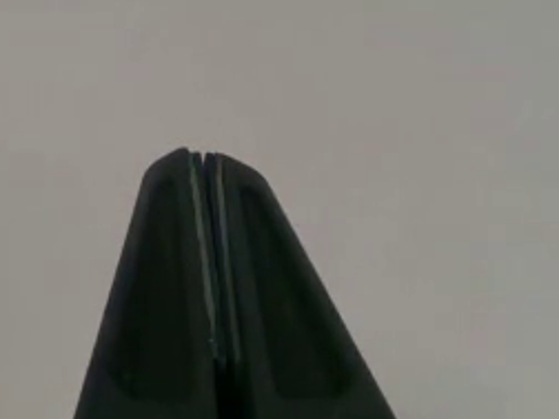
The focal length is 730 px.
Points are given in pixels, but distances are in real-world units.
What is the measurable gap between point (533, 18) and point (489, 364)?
0.29m

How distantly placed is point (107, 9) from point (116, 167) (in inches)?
5.66

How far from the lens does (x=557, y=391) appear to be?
0.36 metres

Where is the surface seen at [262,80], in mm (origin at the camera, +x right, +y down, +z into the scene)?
(-12, -82, 468)

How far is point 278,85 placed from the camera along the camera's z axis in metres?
0.47

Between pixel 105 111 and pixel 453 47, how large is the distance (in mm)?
243

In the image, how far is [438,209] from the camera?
42.6 centimetres

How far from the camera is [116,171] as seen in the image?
1.324 ft

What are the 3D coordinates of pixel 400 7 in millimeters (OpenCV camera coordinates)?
(83, -144, 538)

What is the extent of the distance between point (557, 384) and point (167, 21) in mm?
318

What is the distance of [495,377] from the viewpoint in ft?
1.20

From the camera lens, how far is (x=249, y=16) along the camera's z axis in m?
0.51

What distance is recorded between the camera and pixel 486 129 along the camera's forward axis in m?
0.47

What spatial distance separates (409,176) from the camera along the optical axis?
43.8cm

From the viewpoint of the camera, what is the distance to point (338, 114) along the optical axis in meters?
0.46

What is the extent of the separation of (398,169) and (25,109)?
22.4 cm

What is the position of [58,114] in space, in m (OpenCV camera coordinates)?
(-0.133, -0.058, 0.422)

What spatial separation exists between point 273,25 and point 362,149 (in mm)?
121
